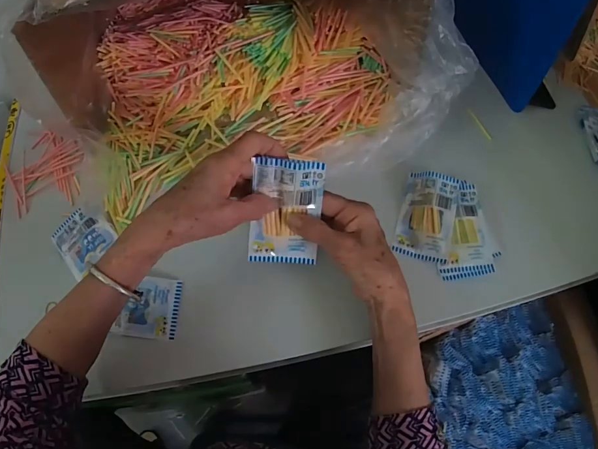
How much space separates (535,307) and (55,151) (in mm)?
776

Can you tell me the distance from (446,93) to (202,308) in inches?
14.70

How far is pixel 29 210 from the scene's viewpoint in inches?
18.29

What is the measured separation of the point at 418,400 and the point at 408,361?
0.04 meters

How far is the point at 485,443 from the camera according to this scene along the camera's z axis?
1.506 ft

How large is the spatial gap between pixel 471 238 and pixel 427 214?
57mm

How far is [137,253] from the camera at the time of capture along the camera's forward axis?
29.0 cm

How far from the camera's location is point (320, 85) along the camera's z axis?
495mm

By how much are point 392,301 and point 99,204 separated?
0.35 metres

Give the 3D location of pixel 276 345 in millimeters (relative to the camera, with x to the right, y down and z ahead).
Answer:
(-22, 124, 398)

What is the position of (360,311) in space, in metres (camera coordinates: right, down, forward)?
(0.068, 0.093, 0.426)

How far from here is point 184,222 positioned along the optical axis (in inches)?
11.48

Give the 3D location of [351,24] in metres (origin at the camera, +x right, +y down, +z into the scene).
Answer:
(0.078, -0.276, 0.497)

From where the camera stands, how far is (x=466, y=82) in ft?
1.40

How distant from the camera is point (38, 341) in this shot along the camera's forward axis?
26.4 centimetres

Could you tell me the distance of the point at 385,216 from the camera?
1.466 feet

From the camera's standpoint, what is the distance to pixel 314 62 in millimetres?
497
